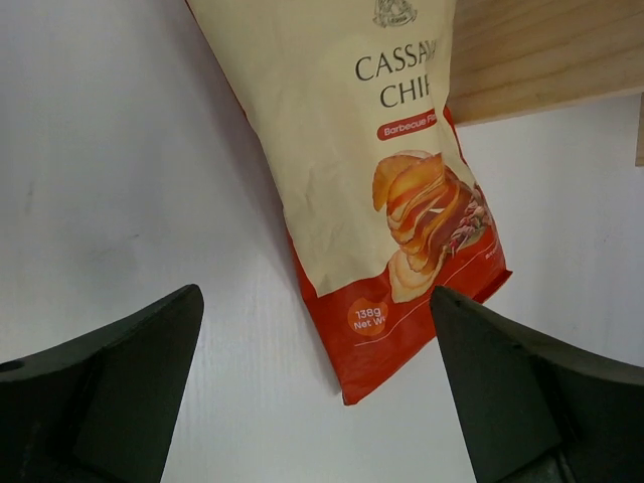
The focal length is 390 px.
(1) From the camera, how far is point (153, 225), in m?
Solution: 0.206 m
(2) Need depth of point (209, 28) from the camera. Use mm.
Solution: 174 mm
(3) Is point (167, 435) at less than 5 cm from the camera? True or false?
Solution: false
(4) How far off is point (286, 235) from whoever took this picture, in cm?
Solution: 24.9 cm
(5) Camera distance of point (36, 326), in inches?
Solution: 7.2 in
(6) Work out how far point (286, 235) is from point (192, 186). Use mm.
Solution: 64 mm
